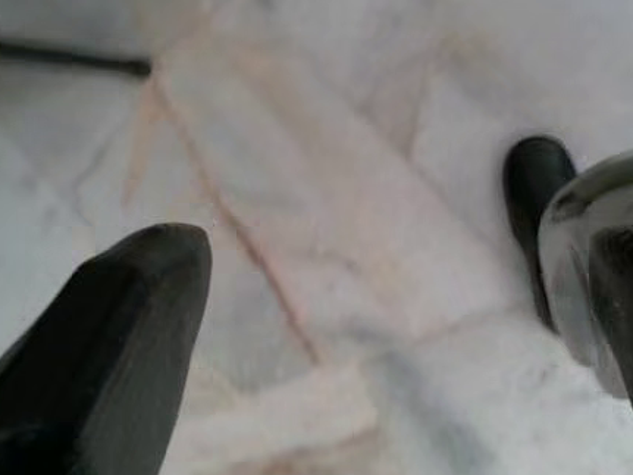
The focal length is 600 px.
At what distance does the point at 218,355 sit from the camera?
0.671 metres

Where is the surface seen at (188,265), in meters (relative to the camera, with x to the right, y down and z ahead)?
(-0.019, 0.004, 0.092)

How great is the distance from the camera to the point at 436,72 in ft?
1.954

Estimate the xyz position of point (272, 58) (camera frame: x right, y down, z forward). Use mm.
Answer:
(-47, -194, 634)

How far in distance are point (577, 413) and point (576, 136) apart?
281 millimetres

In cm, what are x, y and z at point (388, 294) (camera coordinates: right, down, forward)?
(7.6, 5.9, 62.4)

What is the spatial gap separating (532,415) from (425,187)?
0.847ft

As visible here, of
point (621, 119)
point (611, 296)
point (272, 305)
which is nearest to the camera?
point (611, 296)

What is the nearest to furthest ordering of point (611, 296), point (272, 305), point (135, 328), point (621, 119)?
point (135, 328), point (611, 296), point (621, 119), point (272, 305)

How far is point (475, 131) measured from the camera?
23.29 inches

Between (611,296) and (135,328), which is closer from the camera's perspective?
(135,328)

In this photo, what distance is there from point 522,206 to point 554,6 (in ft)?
0.669

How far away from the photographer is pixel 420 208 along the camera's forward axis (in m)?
0.610

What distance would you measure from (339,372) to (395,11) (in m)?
0.386

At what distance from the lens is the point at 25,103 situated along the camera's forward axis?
741mm

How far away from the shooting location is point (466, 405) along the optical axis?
617 millimetres

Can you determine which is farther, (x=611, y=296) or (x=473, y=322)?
(x=473, y=322)

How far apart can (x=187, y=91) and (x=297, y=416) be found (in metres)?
0.376

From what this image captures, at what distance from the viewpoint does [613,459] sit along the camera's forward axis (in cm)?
59.2

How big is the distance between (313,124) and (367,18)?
12.5 centimetres

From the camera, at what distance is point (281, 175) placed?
63.9 centimetres

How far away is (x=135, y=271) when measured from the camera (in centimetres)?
7.6

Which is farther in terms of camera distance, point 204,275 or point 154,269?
point 204,275
